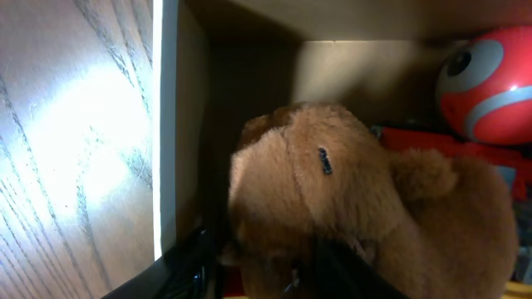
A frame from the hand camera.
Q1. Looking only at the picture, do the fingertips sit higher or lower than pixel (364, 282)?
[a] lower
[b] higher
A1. b

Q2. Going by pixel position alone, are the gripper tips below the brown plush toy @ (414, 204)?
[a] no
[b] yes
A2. b

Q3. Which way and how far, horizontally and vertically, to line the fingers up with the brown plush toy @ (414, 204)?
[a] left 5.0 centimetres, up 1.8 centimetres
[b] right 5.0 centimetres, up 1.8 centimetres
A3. b

